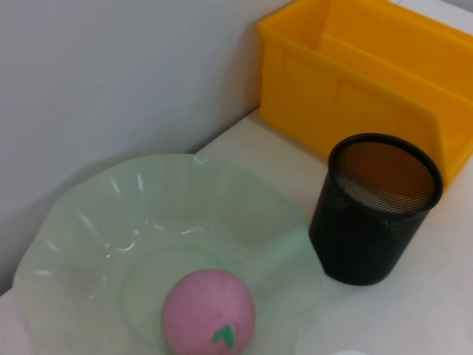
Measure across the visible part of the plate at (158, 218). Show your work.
Physical size ≈ 21.7 cm
Opposite edges: (25, 254), (315, 254)
Size in pixels = 315 - 25 = 290 px
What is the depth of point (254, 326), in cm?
33.5
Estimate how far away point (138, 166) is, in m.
0.391
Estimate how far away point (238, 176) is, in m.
0.395
